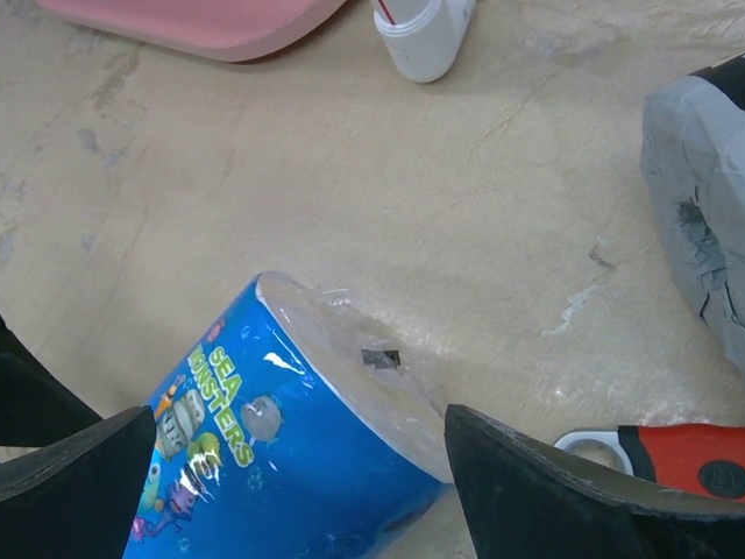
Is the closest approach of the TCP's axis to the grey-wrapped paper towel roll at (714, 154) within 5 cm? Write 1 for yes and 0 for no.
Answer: 0
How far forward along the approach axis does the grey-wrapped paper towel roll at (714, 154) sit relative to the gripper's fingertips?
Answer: Roughly 2.9 cm ahead of the tips.
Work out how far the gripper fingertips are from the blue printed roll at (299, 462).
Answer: I'd put it at 1.7 cm.
